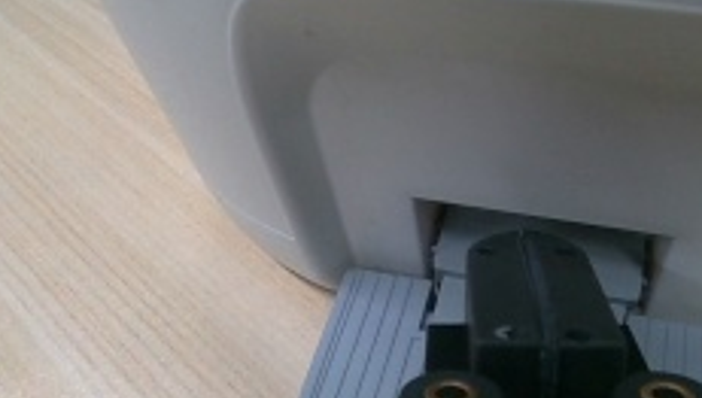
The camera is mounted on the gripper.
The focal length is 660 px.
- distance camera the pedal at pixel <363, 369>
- About 91 mm.
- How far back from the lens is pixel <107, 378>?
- 130 mm from the camera.
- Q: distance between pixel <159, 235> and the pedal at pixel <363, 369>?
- approx 75 mm
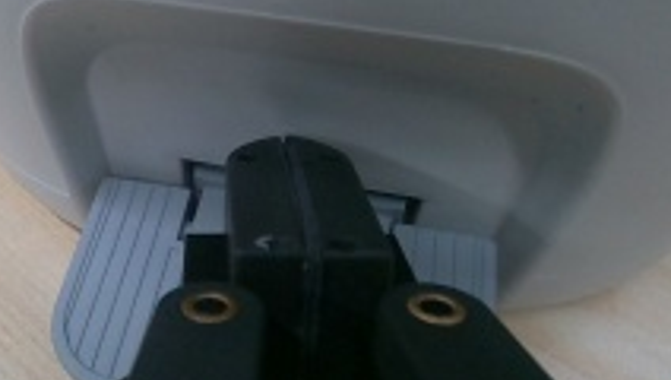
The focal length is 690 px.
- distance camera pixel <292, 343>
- About 78 mm.
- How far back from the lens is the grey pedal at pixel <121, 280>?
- 90 mm from the camera.
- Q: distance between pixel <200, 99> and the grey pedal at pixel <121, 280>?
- approx 29 mm
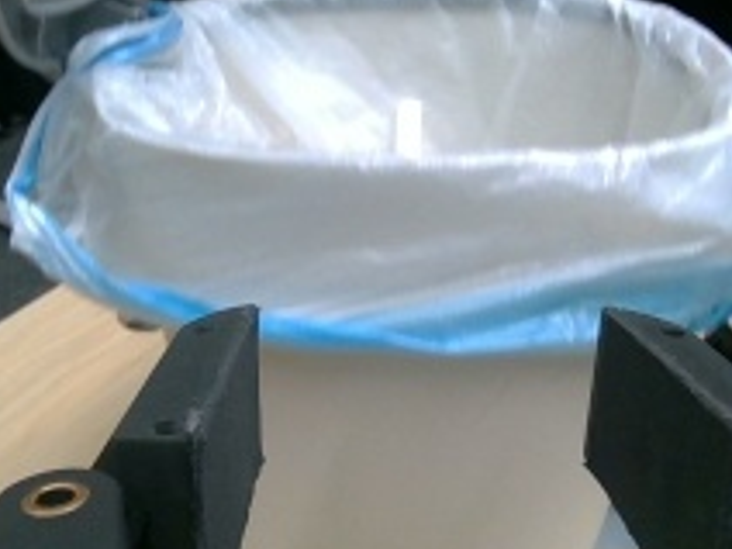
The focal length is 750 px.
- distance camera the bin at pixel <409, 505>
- About 274 mm.
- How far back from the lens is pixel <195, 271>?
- 205 mm from the camera.
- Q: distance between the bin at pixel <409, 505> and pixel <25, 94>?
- approx 2566 mm
